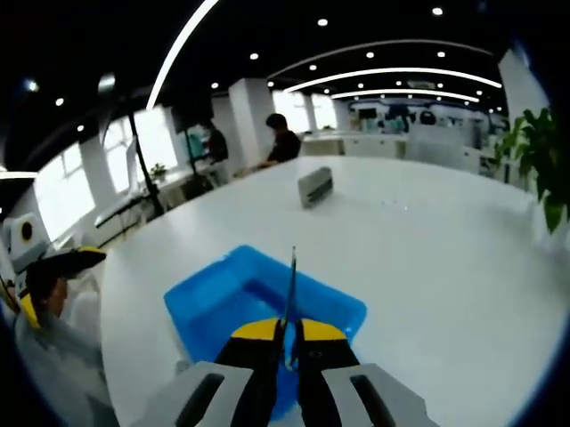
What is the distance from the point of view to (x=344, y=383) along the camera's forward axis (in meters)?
0.05

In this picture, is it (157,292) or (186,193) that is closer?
(157,292)

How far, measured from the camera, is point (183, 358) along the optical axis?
5.70 inches

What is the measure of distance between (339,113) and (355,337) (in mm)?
6510

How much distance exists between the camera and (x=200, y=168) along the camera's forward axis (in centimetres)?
193.2

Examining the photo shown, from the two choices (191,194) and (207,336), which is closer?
(207,336)

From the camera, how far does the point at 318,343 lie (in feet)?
0.24

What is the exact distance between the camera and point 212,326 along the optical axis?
183 mm

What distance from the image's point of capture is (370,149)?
217.9 centimetres

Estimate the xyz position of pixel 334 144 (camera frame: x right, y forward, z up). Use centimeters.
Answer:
(77.7, 287.1, 138.6)

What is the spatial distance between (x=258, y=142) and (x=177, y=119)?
89.52 inches

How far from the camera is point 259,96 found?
3.21 metres

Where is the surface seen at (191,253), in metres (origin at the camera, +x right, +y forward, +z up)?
(-0.191, 0.341, -0.051)

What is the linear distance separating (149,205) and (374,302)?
7.399ft

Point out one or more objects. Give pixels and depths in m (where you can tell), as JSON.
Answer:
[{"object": "tweezers", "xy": [290, 290]}, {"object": "container", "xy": [222, 302], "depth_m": 0.214}]

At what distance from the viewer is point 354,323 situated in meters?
0.11

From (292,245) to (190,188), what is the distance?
2.47m

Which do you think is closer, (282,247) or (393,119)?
(282,247)
